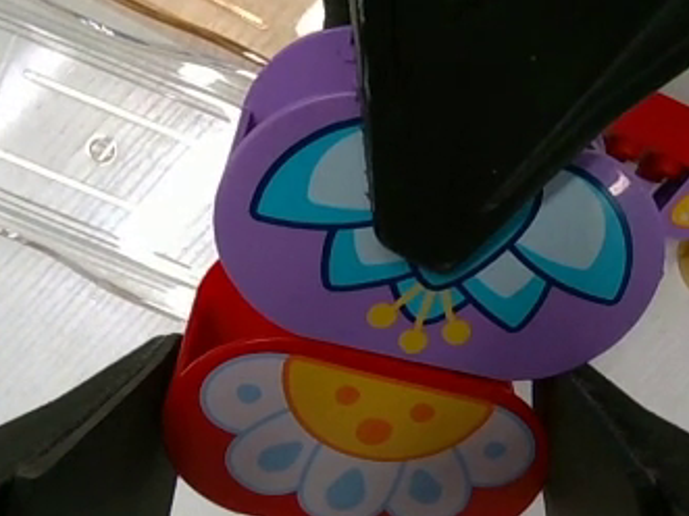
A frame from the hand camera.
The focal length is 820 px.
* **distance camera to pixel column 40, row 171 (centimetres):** 32
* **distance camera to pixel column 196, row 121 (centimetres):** 32
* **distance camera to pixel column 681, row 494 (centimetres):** 8
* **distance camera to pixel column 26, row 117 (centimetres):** 32
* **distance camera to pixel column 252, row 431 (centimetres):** 13
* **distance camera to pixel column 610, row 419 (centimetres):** 10
